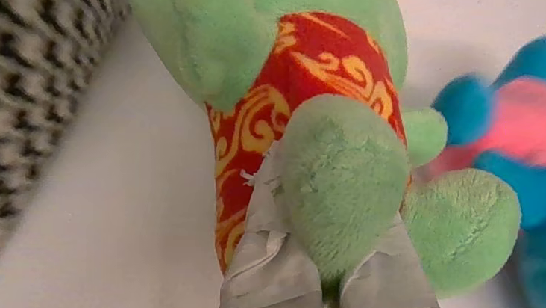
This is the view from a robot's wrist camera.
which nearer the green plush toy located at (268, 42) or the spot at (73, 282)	The green plush toy located at (268, 42)
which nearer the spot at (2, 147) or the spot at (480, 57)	The spot at (2, 147)
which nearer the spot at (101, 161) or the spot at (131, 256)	The spot at (131, 256)
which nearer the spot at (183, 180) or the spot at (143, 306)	The spot at (143, 306)
